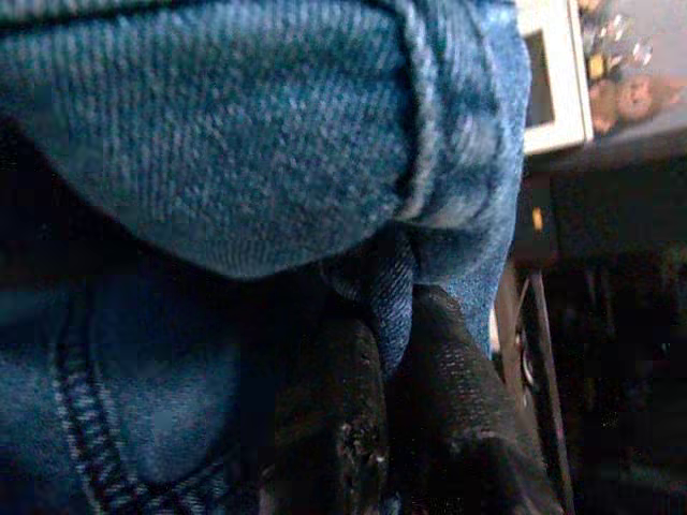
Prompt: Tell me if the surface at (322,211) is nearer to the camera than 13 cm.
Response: Yes.

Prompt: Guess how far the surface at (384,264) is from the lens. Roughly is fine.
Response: Approx. 7 cm.

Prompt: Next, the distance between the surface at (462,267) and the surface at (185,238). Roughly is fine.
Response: Approx. 4 cm.

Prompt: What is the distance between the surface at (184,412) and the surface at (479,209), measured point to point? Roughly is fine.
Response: Approx. 7 cm.

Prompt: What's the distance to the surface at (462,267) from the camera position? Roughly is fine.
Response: Approx. 7 cm.

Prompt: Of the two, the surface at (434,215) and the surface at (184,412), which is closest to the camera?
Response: The surface at (434,215).

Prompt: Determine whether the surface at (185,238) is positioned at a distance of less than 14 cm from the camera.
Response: Yes.

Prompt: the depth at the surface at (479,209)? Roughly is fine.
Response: Approx. 6 cm.

